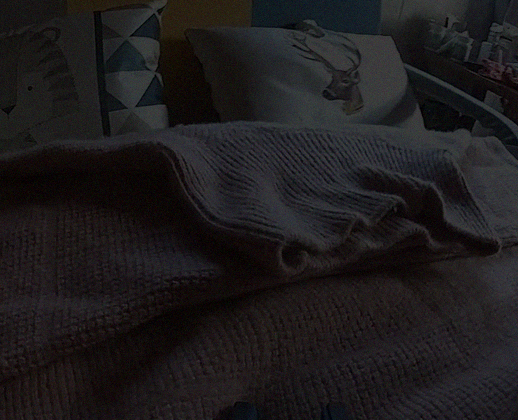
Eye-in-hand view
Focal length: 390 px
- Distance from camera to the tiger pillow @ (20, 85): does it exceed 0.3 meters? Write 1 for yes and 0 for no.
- 1
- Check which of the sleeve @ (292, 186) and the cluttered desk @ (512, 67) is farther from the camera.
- The more distant is the cluttered desk.
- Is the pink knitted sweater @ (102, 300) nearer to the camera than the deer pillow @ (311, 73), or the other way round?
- The pink knitted sweater, by the look of it.
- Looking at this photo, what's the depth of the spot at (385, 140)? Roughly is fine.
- It's about 0.23 meters away.
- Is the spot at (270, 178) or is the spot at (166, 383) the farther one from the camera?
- My answer is the spot at (270, 178).
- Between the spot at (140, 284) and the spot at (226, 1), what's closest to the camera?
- The spot at (140, 284) is closer to the camera.
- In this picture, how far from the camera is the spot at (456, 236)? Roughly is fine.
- About 0.18 meters.
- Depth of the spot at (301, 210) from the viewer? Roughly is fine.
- Depth: 0.16 meters.
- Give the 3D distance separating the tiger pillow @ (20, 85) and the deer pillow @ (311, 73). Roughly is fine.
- Around 0.52 meters, point to point.
